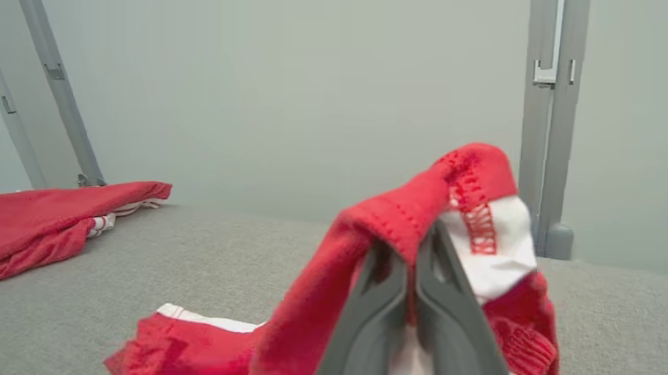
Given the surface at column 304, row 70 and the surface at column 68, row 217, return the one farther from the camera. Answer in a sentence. Comparing the surface at column 68, row 217 and the surface at column 304, row 70, the more distant object is the surface at column 304, row 70.
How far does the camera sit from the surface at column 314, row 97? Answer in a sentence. As far as I can tell, the surface at column 314, row 97 is 764 millimeters from the camera.
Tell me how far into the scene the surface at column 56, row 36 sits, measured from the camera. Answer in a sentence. The distance from the camera to the surface at column 56, row 36 is 989 millimeters.
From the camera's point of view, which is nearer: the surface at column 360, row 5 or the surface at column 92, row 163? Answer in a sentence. Between the surface at column 360, row 5 and the surface at column 92, row 163, the lens is nearest to the surface at column 360, row 5.
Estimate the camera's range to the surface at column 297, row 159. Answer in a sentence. The distance between the camera and the surface at column 297, row 159 comes out to 834 millimeters.
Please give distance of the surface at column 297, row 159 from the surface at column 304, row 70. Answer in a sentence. The segment joining the surface at column 297, row 159 and the surface at column 304, row 70 has a length of 168 millimeters.
